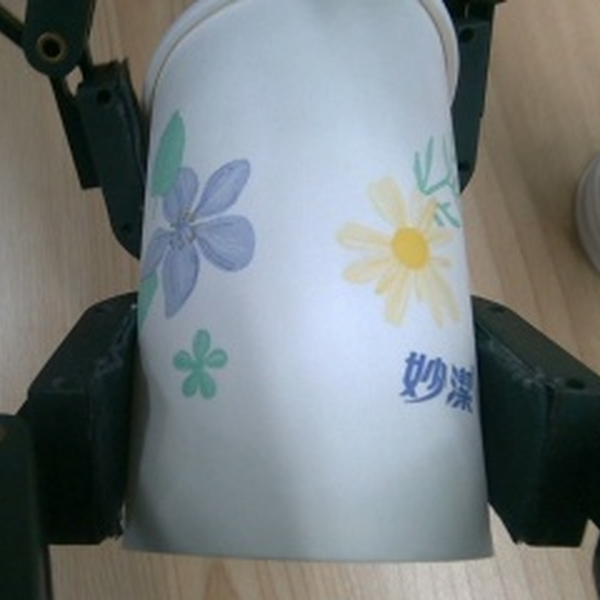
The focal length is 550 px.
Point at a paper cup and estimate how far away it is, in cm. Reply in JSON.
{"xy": [308, 458], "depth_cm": 6.8}
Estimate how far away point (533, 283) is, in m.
0.192
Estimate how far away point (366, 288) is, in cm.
7.2
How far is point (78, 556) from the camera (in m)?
0.165
